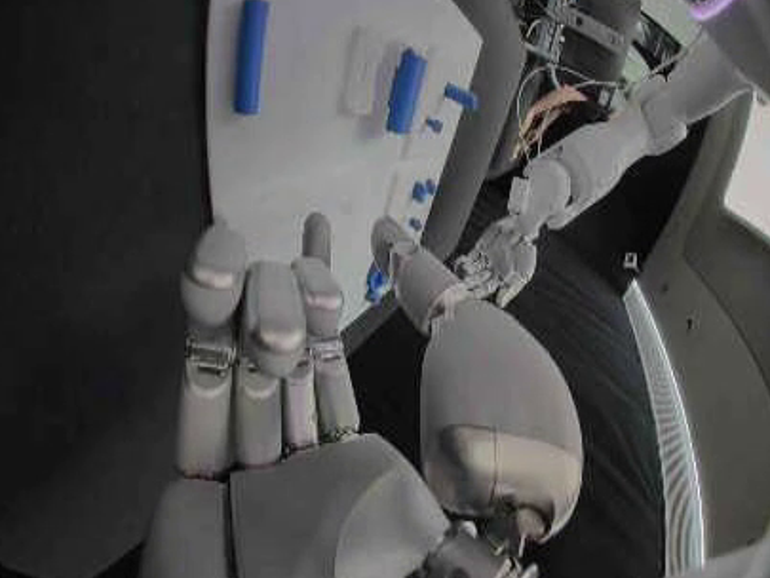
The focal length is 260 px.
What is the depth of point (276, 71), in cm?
13.1
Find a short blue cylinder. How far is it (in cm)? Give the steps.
Position in the image: (409, 77)
Edges: (395, 132), (415, 51)
Apparent size = sqrt((415 - 395)**2 + (132 - 51)**2) = 83 px
Real size ~ 5.9 cm
Distance from the camera = focal length * real size / apparent size = 260 * 5.9 / 83 = 18.5 cm
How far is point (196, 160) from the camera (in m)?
0.12
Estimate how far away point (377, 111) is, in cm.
21.7
